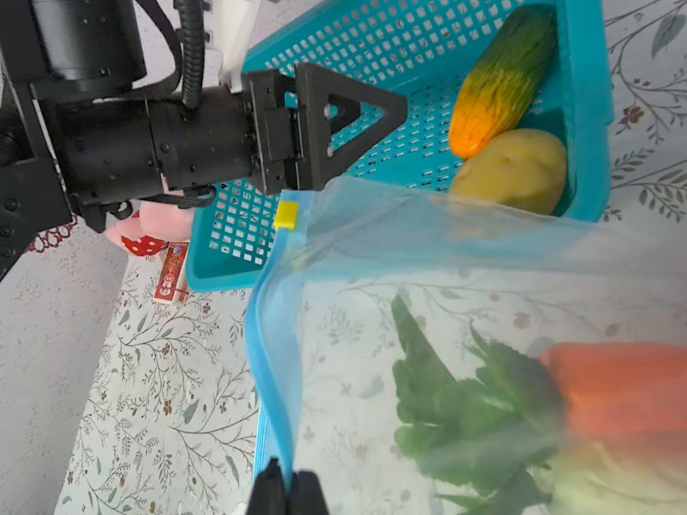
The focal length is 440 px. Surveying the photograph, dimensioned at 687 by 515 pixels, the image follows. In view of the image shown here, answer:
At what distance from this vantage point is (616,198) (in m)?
0.323

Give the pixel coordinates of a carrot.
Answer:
[653, 389]

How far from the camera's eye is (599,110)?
24.0 cm

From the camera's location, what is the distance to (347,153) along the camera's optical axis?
262 millimetres

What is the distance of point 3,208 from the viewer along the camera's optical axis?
19.3 cm

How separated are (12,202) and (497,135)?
1.059ft

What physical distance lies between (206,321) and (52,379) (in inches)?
14.82

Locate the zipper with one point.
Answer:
[261,352]

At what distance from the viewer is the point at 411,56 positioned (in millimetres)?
439

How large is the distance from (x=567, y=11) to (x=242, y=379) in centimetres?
41.2

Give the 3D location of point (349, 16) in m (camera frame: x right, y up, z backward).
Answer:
(0.004, 0.213, -0.415)

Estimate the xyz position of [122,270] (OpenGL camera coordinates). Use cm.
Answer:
(-42.9, -2.4, -80.7)

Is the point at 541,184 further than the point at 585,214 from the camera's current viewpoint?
Yes

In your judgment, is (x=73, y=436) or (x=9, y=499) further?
(x=73, y=436)

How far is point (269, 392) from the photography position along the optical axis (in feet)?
0.334

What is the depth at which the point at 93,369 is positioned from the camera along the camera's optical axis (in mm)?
758

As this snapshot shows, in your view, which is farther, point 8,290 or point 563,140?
point 8,290

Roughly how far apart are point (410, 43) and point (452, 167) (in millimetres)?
123

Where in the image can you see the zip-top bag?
(447, 285)

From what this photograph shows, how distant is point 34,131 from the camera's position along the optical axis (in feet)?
0.645
